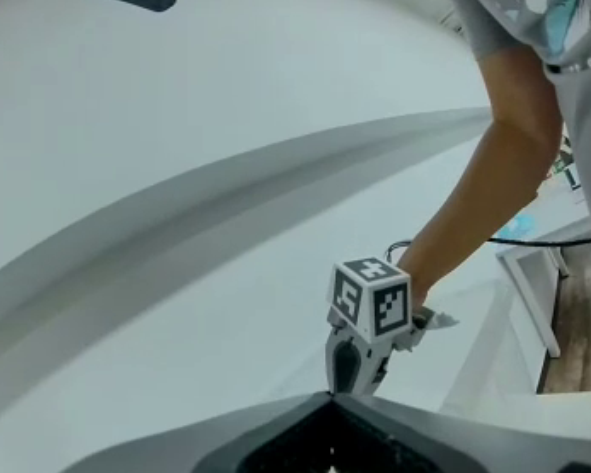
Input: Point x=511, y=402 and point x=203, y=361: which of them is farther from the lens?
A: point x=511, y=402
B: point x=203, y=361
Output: B
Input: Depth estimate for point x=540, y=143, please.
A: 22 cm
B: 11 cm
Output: A
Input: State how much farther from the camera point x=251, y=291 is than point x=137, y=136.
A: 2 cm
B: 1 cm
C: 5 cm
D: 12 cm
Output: D
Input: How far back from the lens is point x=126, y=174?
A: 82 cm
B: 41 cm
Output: B
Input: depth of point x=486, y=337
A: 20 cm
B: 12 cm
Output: A
